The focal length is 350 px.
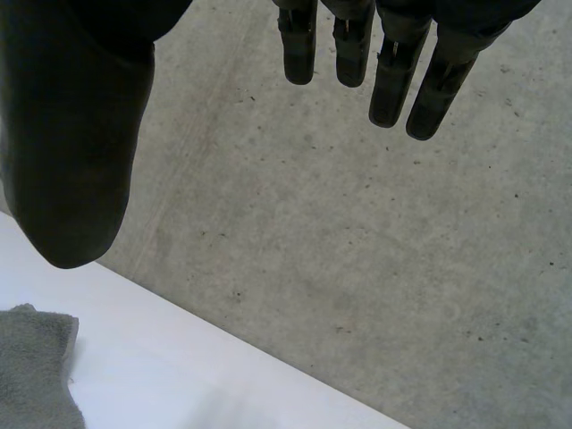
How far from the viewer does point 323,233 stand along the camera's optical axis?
2.146 feet

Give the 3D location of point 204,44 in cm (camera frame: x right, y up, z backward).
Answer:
(-14.9, 31.8, -66.5)

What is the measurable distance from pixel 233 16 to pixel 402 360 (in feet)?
2.341

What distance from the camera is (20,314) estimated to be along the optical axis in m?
0.373

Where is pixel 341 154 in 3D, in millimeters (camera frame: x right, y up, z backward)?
(107, 105, -643)

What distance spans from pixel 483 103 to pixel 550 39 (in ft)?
0.466

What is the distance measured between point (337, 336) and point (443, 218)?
0.290 m

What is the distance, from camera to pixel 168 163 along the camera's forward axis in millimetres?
685

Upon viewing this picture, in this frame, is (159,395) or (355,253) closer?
(159,395)

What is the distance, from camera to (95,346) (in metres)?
0.500

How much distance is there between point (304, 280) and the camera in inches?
26.10

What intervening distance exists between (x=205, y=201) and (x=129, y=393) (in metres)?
0.346

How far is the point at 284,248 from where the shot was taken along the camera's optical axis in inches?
26.17

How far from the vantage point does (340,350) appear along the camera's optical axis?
66.2 cm

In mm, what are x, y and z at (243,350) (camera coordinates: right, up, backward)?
(-73, -258, -650)

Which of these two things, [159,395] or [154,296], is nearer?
[159,395]

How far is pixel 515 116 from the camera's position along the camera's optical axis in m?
0.596

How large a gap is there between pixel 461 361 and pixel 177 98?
2.361 ft

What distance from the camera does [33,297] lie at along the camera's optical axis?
523 millimetres

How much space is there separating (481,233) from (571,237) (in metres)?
0.142
